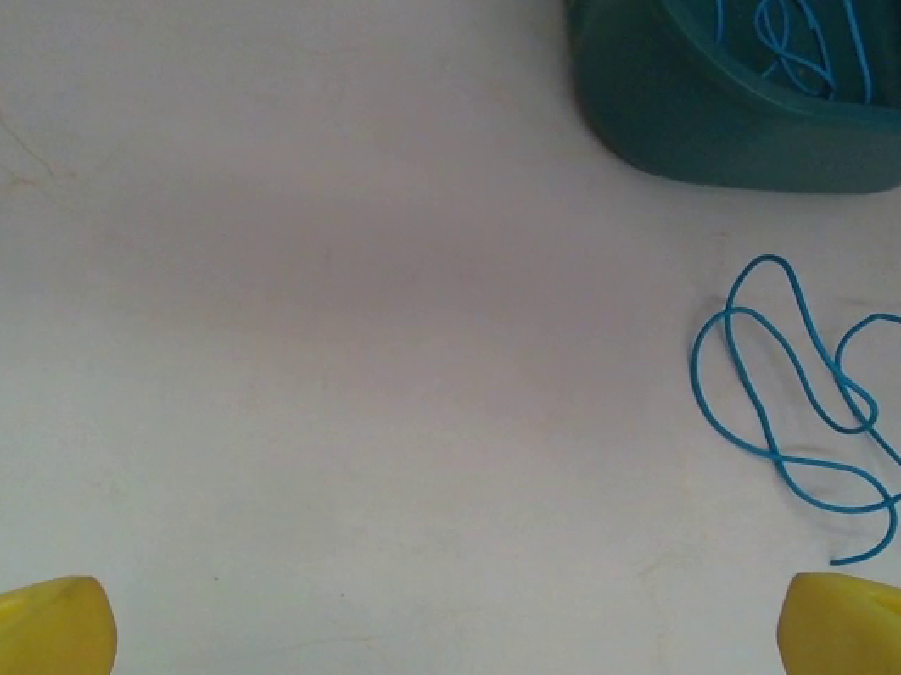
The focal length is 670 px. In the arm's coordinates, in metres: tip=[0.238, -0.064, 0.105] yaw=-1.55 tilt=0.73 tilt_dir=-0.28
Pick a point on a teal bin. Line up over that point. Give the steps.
Teal bin: pixel (682, 100)
Where the gripper would land: (360, 571)
Error right in the picture ≈ 0.081 m
Error up in the picture ≈ 0.123 m
Picture right, in the arm's axes = (cos(yaw), sin(yaw)) = (cos(-1.55), sin(-1.55)) = (0.021, -1.000)
Picture up, in the arm's axes = (-sin(yaw), cos(yaw)) = (1.000, 0.021)
Move = error right × picture right + error up × picture up = 0.081 × (0.021, -1.000) + 0.123 × (1.000, 0.021) = (0.125, -0.078) m
New position = tip + move = (0.238, -0.064) + (0.125, -0.078) = (0.363, -0.142) m
Distance to move = √(0.125² + (-0.078)²) = 0.147 m
Lined up to begin with (within 0.02 m)? 0.147 ≥ 0.02, so no
